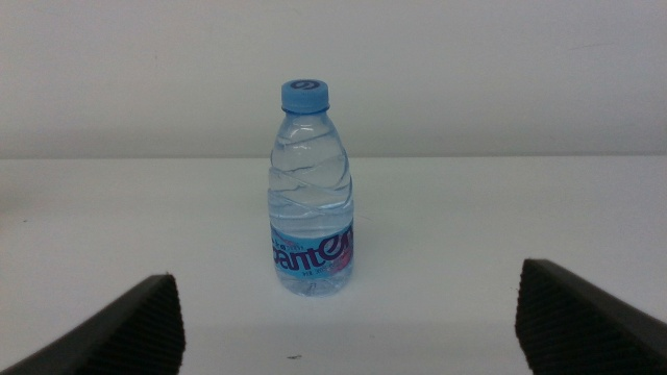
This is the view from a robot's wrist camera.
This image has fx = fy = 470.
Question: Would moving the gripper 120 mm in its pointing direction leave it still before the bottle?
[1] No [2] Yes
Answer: [2] Yes

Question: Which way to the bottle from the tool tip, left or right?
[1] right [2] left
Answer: [2] left

